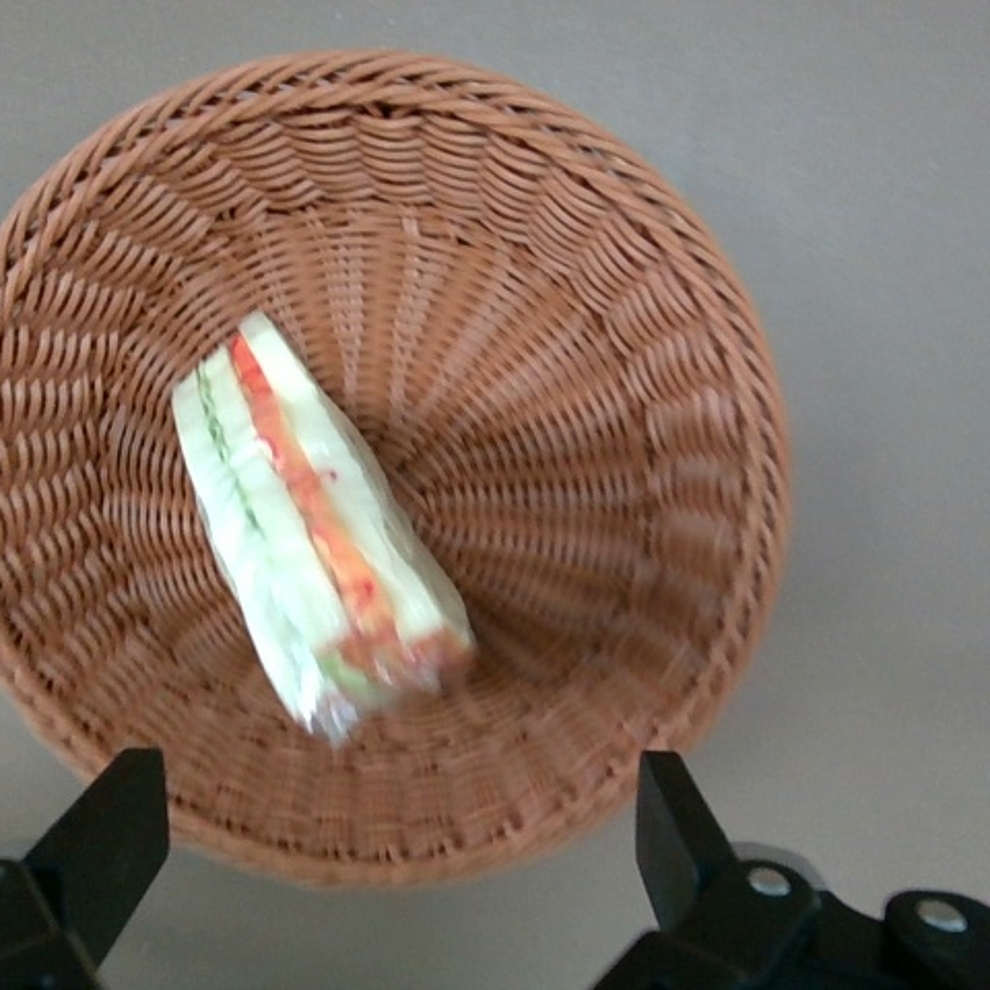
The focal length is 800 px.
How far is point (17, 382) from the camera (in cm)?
28.0
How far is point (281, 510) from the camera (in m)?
0.238
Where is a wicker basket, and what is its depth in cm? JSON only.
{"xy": [628, 413], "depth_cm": 30.9}
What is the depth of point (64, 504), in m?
0.308
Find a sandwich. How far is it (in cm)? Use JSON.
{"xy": [314, 526], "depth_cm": 23.1}
